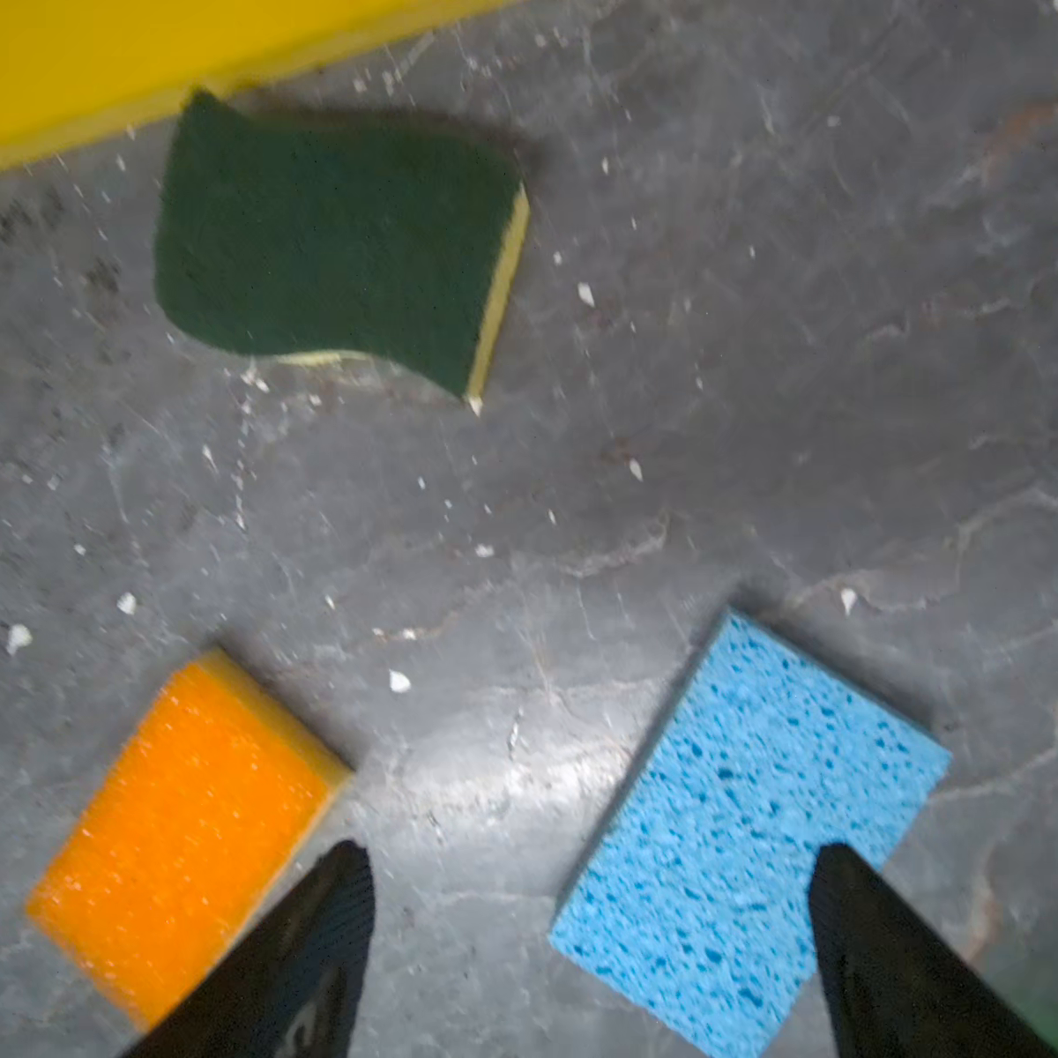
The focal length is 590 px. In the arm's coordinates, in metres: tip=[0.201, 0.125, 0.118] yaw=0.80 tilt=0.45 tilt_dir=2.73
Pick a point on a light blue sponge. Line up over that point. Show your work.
Light blue sponge: pixel (745, 825)
Spot straight below the gripper: (639, 668)
Gap right in the picture ~ 0.035 m
Gap up in the picture ~ -0.042 m
Picture right, in the arm's axes = (cos(yaw), sin(yaw)) = (cos(0.80), sin(0.80)) = (0.697, 0.717)
Picture up, in the arm's axes = (-sin(yaw), cos(yaw)) = (-0.717, 0.697)
Move = gap right * picture right + gap up * picture up = 0.035 * (0.697, 0.717) + (-0.042) * (-0.717, 0.697) = (0.055, -0.004) m
Target = tip + move = (0.201, 0.125) + (0.055, -0.004) = (0.256, 0.121) m
Length of the move = sqrt(0.055**2 + (-0.004)**2) = 0.055 m
Lined up before the move (within 0.02 m)? 0.055 >= 0.02, so no
